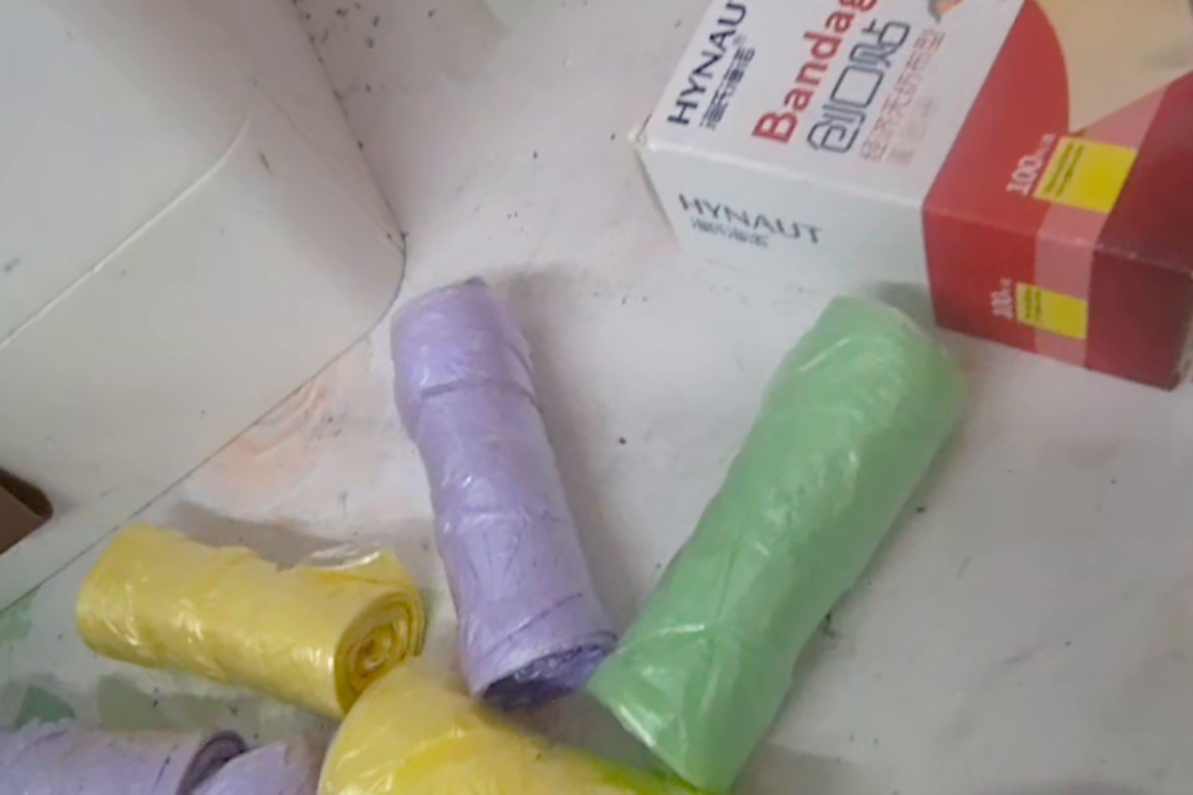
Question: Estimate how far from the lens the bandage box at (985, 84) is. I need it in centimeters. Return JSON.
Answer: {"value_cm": 23.7}

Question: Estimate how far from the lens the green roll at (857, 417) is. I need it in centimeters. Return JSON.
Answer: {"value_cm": 23.4}

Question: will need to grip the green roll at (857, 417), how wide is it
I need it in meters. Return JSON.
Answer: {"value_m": 0.035}

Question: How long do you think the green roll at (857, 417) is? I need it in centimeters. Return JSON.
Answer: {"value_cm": 10.4}

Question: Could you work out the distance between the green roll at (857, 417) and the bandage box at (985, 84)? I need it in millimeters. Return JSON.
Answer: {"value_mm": 75}

